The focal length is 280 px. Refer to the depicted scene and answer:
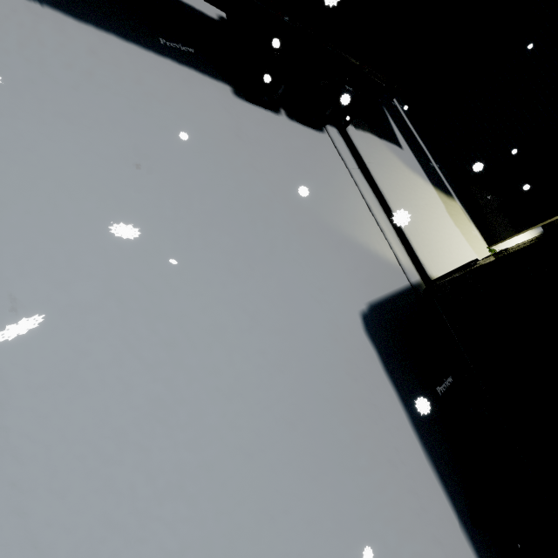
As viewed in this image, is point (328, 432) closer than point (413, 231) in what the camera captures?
Yes

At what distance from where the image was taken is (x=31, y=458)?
86.8 inches

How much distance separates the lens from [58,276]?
9.14ft

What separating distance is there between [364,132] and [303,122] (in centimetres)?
197

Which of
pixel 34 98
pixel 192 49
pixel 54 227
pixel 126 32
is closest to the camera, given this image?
pixel 54 227

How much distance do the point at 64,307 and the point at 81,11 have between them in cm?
481

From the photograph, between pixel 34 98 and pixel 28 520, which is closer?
pixel 28 520

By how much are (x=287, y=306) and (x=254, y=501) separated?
228cm

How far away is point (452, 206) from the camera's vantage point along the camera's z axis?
28.0 feet

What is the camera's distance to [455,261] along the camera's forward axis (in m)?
7.05

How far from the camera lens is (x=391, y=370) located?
15.3ft

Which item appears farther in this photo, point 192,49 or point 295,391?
point 192,49

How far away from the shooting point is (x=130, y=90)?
165 inches

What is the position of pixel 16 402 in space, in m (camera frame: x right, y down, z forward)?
(-2.15, 1.01, 2.29)

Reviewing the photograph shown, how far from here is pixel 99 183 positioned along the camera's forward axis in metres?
3.38

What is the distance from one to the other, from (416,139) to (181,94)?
25.6 feet

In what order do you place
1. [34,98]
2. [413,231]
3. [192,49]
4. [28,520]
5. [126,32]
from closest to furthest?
[28,520]
[34,98]
[126,32]
[192,49]
[413,231]

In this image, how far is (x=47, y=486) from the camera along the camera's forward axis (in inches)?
86.0

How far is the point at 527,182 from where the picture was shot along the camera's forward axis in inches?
310

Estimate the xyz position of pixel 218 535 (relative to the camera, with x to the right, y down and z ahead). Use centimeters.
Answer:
(-57, 241, 262)

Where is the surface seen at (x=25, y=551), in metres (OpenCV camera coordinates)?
(-1.83, 1.97, 2.02)

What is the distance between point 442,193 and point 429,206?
4.54 feet

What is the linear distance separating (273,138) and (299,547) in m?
6.26
